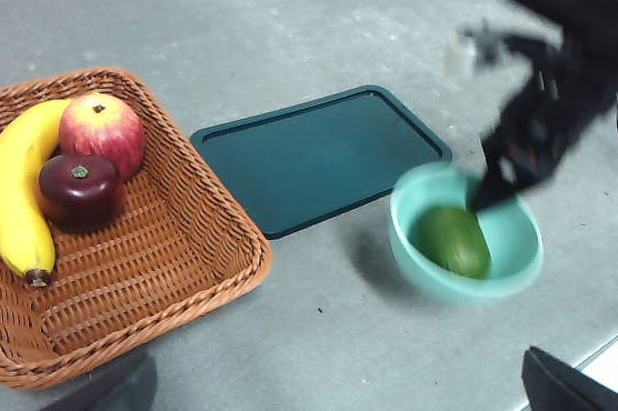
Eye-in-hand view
To slide the avocado away from the red-orange fruit at pixel (x=103, y=130), which way should I push it, left or right, from the camera's view?
right
Reading this image like a line of Arabic text, which would you reach first, the red-orange fruit at pixel (x=103, y=130) or the avocado?
the avocado
